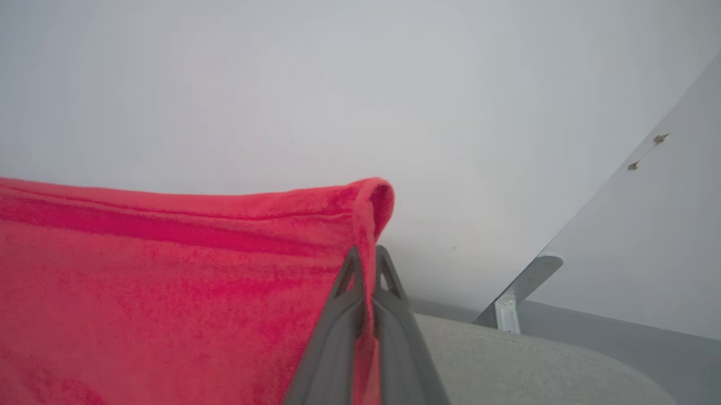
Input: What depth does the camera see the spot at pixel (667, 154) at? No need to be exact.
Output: about 28 centimeters
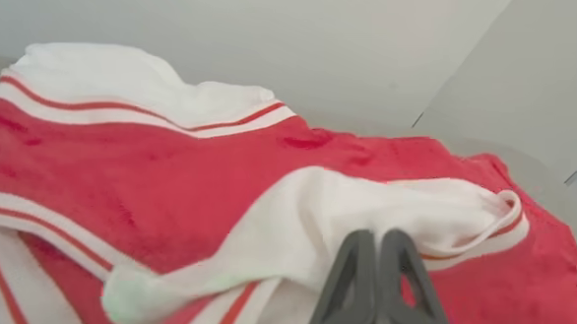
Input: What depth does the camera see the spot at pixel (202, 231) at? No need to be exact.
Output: about 24 centimeters
